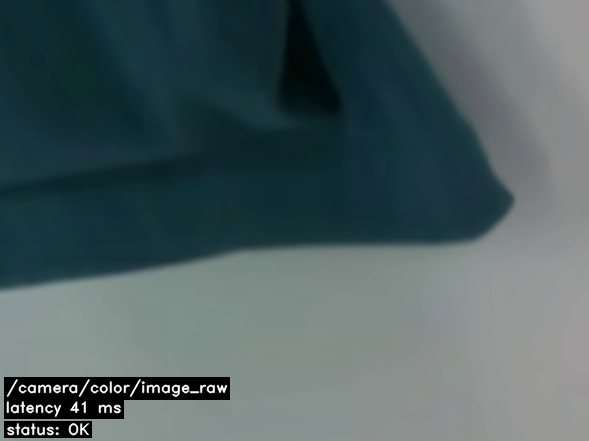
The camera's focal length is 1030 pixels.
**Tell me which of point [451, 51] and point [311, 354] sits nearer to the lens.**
point [451, 51]

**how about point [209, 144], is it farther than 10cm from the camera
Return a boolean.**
true

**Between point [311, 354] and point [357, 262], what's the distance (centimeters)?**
3.8cm

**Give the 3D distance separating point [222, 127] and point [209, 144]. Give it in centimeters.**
0.7cm

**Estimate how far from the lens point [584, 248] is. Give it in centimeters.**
23.5cm

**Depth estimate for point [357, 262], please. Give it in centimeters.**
25.9cm

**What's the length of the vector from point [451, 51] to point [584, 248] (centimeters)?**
5.5cm

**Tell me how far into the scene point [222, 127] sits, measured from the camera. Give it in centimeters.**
24.8cm

